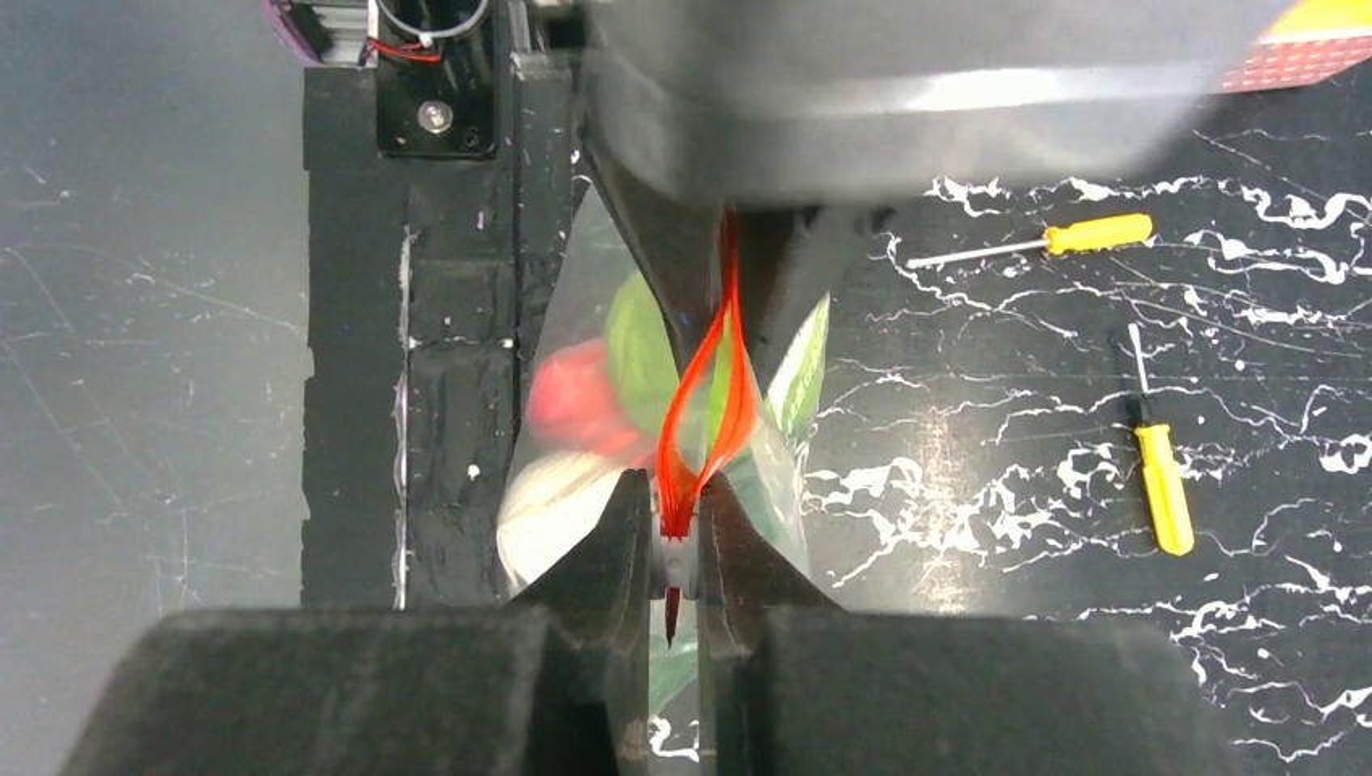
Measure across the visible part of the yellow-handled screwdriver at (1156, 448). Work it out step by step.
True span ≈ 14.9 cm
Edge pixels: (1131, 323), (1178, 555)
Span in the image = √((1178 − 1131)² + (555 − 323)²) = 237 px
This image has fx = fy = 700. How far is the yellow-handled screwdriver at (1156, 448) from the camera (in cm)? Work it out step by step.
Distance = focal length × true span ÷ span in the image = 700 × 14.9 ÷ 237 = 44.0 cm
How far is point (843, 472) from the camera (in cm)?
43.1
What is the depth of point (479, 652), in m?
0.033
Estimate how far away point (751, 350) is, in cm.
16.9
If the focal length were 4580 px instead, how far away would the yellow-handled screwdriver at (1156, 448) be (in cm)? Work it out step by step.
Distance = focal length × true span ÷ span in the image = 4580 × 14.9 ÷ 237 = 287.9 cm
